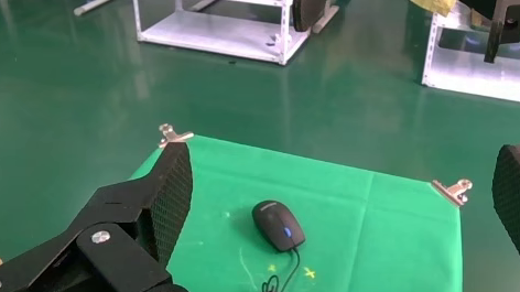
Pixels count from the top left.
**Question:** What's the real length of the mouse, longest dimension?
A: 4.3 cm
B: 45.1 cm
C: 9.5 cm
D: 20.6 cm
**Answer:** C

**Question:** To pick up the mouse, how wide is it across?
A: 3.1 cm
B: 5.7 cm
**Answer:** B

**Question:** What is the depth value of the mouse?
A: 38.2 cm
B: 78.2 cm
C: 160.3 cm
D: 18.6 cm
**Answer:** B

